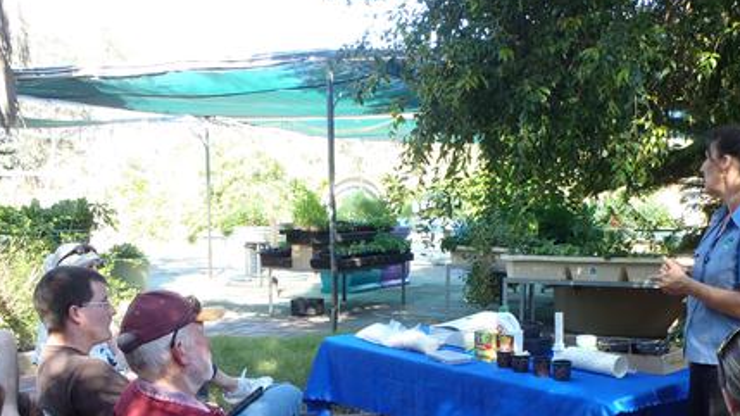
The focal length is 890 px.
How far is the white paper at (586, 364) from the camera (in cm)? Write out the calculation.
Endpoints: (554, 352), (629, 368)
Actual size ≈ 33.7 cm
Size in pixels = sqrt((629 - 554)^2 + (368 - 352)^2) = 77 px
Distance from the camera = focal length * actual size / size in pixels = 890 * 33.7 / 77 = 389.5 cm
